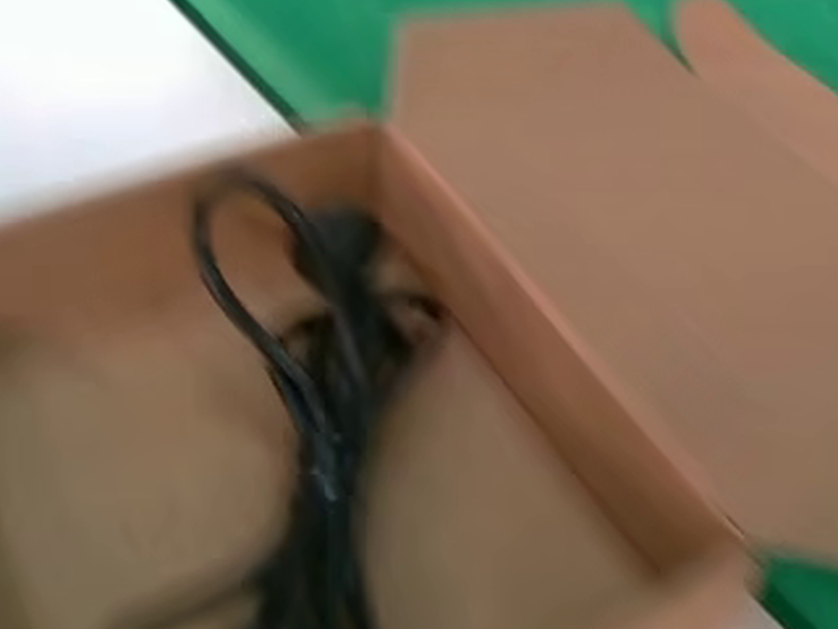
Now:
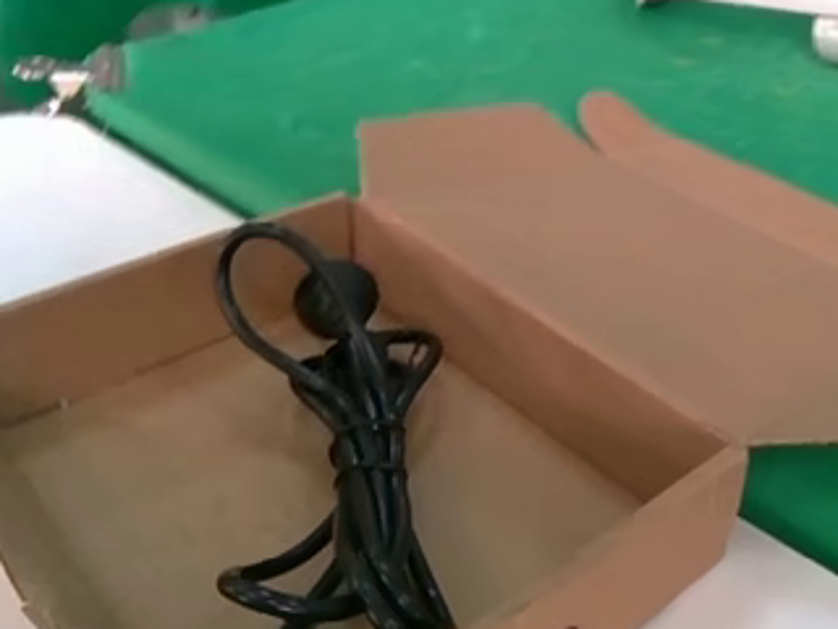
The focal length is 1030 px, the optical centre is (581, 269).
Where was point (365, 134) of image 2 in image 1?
[407, 37]
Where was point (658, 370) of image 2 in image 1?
[683, 419]
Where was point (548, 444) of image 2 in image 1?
[552, 464]
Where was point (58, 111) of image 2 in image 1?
out of view
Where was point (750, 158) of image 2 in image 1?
out of view
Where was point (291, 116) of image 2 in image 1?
out of view
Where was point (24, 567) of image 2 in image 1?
out of view
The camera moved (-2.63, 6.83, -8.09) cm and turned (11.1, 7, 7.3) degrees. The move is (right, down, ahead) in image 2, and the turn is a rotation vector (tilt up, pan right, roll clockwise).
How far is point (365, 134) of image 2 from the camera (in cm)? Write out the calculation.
Match in image 1: (407, 37)
Lens distortion: small
Corrected for the turn = (407, 37) rotated by (-11.1, -7, -7.3) degrees = (264, 268)
Parallax in y = 268 - 134 = 134 px
Pixels from centre = 268 - 269 = -1 px
Depth = (focal length * move down - pixels from centre * move ahead) / parallax = (1030 * 6.83 - (-1) * (-8.09)) / 134 = (7034.9 - 8.09) / 134 = 7026.81 / 134 = 52.4 cm
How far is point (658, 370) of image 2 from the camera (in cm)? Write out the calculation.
Match in image 1: (683, 419)
Lens distortion: small
Corrected for the turn = (683, 419) rotated by (-11.1, -7, -7.3) degrees = (591, 623)
Parallax in y = 623 - 370 = 253 px
Pixels from centre = 623 - 269 = 354 px
Depth = (focal length * move down - pixels from centre * move ahead) / parallax = (1030 * 6.83 - 354 * (-8.09)) / 253 = (7034.9 - (-2863.86)) / 253 = 9898.76 / 253 = 39.1 cm
